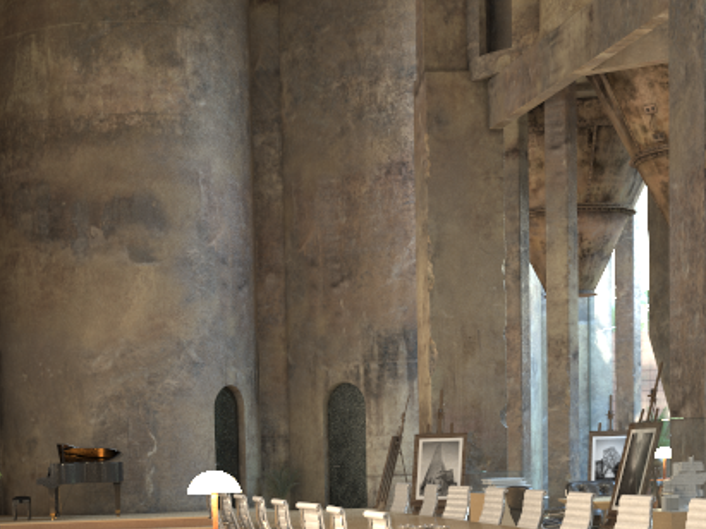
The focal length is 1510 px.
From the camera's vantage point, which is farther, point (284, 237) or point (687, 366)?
point (284, 237)

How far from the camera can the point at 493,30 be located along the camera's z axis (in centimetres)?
2356

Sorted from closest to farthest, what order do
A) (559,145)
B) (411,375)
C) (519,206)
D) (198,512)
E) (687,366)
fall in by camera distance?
(687,366)
(559,145)
(519,206)
(198,512)
(411,375)

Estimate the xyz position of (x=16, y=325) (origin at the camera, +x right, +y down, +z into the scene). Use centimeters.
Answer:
(-614, 104, 2757)

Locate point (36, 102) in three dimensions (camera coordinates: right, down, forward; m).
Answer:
(-5.65, -2.89, 27.64)

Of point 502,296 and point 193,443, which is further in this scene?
point 193,443

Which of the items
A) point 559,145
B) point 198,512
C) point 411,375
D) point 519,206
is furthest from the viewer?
point 411,375

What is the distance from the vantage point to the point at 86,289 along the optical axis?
27.0 meters

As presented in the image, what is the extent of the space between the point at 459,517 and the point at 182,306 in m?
15.0

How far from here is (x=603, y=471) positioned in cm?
2445

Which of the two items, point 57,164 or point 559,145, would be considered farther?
point 57,164

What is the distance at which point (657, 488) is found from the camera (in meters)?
53.0

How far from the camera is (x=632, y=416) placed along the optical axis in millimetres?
25979

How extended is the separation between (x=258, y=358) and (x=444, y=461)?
10172mm

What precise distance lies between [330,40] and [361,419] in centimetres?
694

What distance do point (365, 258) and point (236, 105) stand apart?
3.70m

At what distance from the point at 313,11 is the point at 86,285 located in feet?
22.1

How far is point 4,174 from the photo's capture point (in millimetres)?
28033

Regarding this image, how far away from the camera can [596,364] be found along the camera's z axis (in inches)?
1747

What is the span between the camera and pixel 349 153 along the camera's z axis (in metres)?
28.8

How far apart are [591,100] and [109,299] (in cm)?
894

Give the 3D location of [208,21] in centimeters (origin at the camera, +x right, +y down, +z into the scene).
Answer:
(-264, -429, 2848)

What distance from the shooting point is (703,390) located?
14787 millimetres
